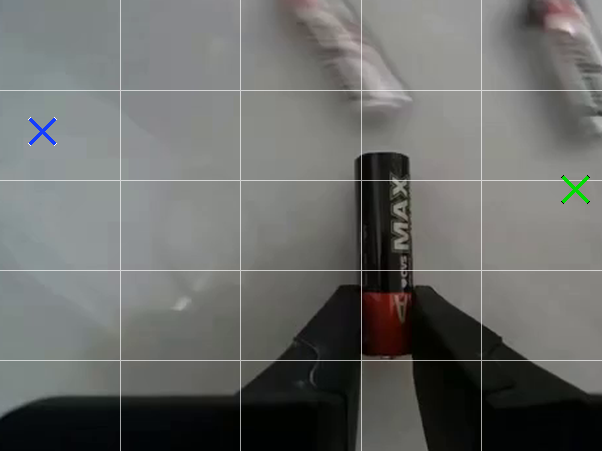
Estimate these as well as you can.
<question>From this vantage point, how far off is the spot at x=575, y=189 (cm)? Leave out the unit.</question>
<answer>11.8</answer>
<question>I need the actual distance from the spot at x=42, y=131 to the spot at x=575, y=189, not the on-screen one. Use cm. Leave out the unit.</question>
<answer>15.5</answer>
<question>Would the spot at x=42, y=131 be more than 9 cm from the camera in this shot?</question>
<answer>yes</answer>
